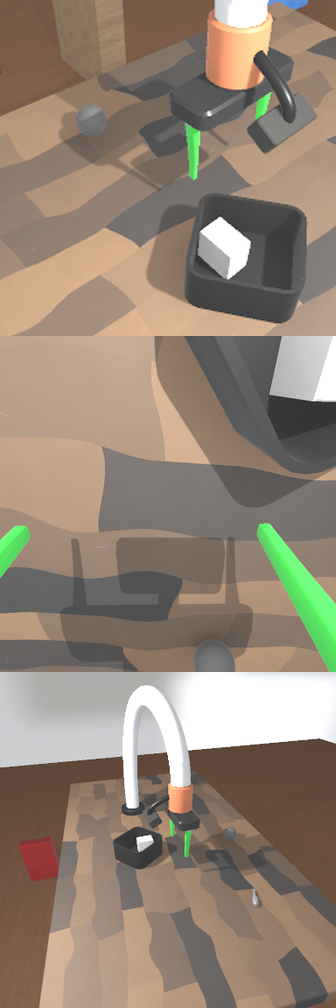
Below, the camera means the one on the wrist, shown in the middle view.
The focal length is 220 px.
- what in-plane offset gets the end effector aligned with the ball in the wrist cam view
- Right by 2.2 inches, down by 6.9 inches
- depth of the ball
- About 8.6 inches
